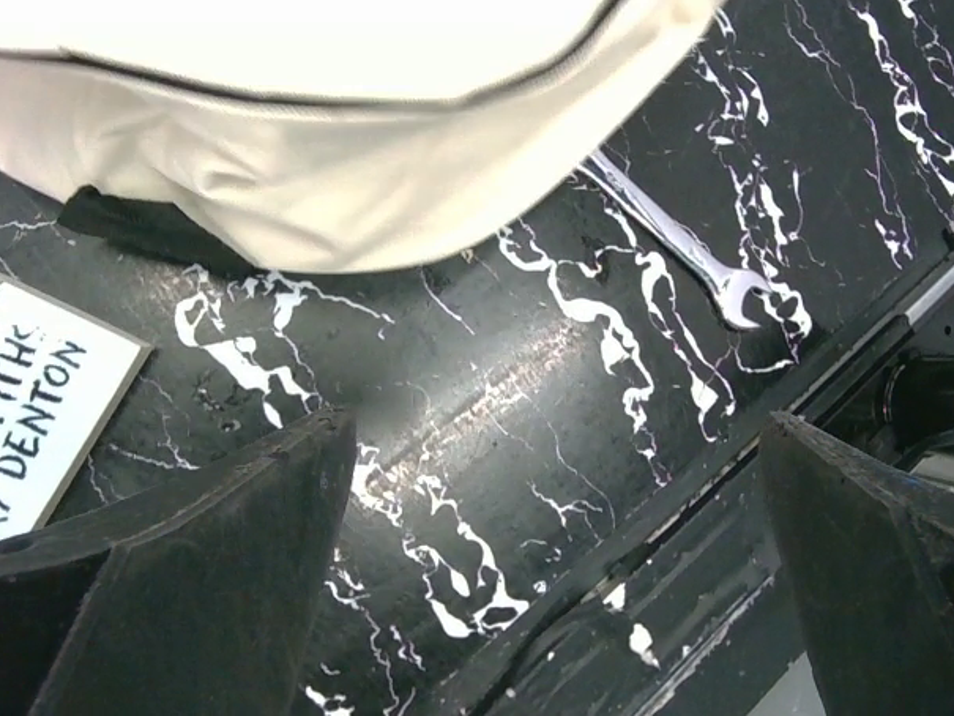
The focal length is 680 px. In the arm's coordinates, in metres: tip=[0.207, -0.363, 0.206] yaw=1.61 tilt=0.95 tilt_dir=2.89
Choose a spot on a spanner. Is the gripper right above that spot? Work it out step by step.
Spanner: pixel (727, 281)
Going straight down, the gripper lands at: (408, 388)
Gap right in the picture ≈ 0.175 m
Gap up in the picture ≈ 0.057 m
Picture right, in the arm's axes = (cos(yaw), sin(yaw)) = (cos(1.61), sin(1.61)) = (-0.039, 0.999)
Picture up, in the arm's axes = (-sin(yaw), cos(yaw)) = (-0.999, -0.039)
Move = gap right × picture right + gap up × picture up = 0.175 × (-0.039, 0.999) + 0.057 × (-0.999, -0.039) = (-0.064, 0.173) m
New position = tip + move = (0.207, -0.363) + (-0.064, 0.173) = (0.143, -0.190) m
Length of the move = √((-0.064)² + 0.173²) = 0.184 m
Lined up (within 0.02 m)? 0.184 ≥ 0.02, so no
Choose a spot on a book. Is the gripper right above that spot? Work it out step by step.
Book: pixel (22, 368)
Going straight down, the gripper lands at: (408, 388)
Gap right in the picture ≈ -0.145 m
Gap up in the picture ≈ 0.011 m
Picture right, in the arm's axes = (cos(yaw), sin(yaw)) = (cos(1.61), sin(1.61)) = (-0.039, 0.999)
Picture up, in the arm's axes = (-sin(yaw), cos(yaw)) = (-0.999, -0.039)
Move = gap right × picture right + gap up × picture up = -0.145 × (-0.039, 0.999) + 0.011 × (-0.999, -0.039) = (-0.005, -0.145) m
New position = tip + move = (0.207, -0.363) + (-0.005, -0.145) = (0.202, -0.508) m
Length of the move = √((-0.005)² + (-0.145)²) = 0.145 m
Lined up (within 0.02 m)? 0.145 ≥ 0.02, so no
